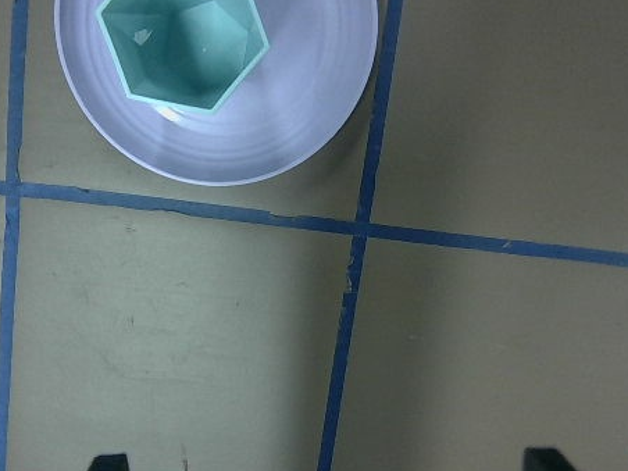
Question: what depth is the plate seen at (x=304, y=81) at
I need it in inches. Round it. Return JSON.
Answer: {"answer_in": 17}

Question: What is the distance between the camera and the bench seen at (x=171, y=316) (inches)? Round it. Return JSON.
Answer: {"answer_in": 18}

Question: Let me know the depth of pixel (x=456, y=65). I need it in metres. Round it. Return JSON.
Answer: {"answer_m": 0.43}

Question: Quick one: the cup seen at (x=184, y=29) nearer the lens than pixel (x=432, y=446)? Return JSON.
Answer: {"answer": true}

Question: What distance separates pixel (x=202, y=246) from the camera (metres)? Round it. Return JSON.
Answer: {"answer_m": 0.45}

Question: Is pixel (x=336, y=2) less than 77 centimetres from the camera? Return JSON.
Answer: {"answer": true}

